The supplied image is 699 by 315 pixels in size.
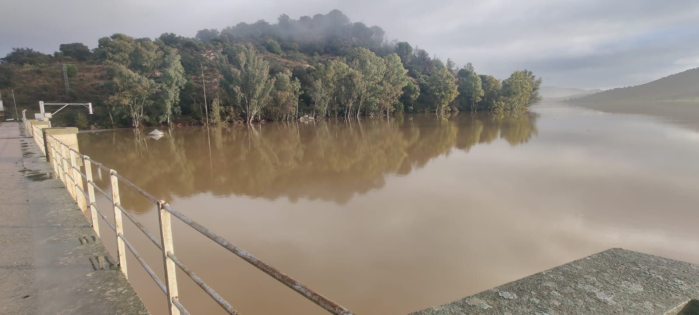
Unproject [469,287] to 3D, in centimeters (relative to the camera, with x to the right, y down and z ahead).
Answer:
(149, 161, 444)

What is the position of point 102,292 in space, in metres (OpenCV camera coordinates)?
(-1.55, 0.85, 2.24)

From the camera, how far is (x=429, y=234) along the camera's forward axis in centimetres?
600

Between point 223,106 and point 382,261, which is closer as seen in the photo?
point 382,261

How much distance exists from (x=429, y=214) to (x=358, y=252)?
2142 mm

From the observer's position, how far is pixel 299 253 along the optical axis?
5.43 metres

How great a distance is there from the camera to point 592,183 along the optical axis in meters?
9.05

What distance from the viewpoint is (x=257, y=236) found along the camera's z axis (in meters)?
6.11

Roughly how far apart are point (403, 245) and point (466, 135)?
17158 millimetres

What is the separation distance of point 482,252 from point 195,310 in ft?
13.0

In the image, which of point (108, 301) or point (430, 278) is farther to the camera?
point (430, 278)

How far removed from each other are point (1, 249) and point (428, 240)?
503 cm

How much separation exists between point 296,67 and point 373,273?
155 ft

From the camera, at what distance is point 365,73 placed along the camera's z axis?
42.8 meters

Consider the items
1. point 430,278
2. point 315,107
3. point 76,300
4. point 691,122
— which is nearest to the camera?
point 76,300

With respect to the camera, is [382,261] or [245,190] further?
[245,190]

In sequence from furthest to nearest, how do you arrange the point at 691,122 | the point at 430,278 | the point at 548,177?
1. the point at 691,122
2. the point at 548,177
3. the point at 430,278

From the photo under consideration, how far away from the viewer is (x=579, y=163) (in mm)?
11656

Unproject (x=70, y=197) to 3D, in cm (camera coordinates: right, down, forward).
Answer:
(-340, 48, 437)

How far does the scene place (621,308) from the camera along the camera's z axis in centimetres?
139

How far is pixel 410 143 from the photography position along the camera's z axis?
18.2 metres

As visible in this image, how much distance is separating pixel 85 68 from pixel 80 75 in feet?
16.9

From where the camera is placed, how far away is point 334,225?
6.53 m
